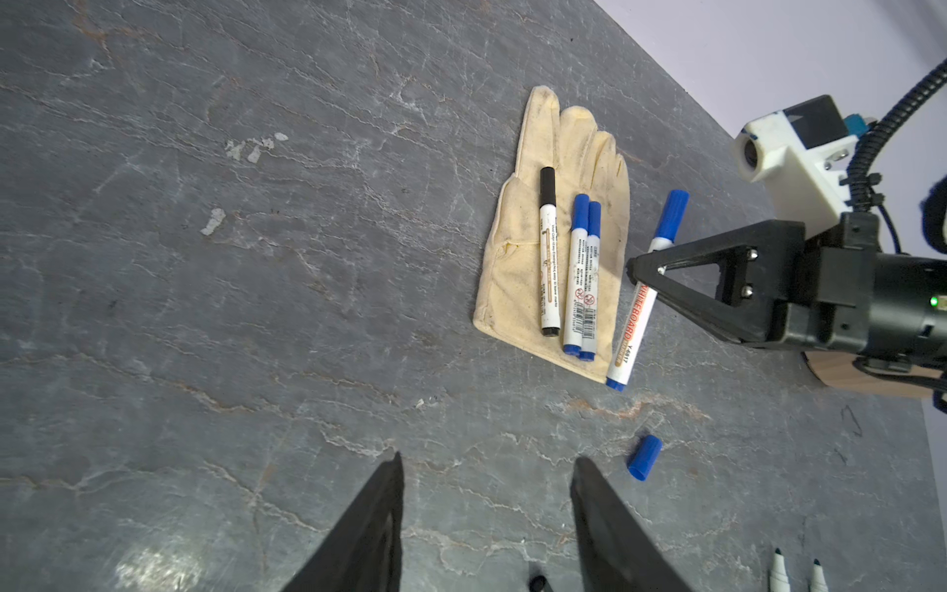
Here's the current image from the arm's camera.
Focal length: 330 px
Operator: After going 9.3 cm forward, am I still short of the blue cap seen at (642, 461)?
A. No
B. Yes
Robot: B. Yes
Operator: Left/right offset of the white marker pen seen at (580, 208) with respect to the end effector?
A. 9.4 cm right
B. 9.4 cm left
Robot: A. 9.4 cm right
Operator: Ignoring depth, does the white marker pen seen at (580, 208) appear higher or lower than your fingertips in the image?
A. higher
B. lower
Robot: A. higher
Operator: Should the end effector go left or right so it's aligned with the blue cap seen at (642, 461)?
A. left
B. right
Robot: B. right
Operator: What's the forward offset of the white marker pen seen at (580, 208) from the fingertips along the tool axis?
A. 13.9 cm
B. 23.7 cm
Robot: B. 23.7 cm
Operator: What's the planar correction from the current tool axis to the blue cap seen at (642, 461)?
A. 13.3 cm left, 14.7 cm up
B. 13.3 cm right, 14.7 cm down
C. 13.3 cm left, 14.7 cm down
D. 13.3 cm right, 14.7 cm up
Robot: B. 13.3 cm right, 14.7 cm down
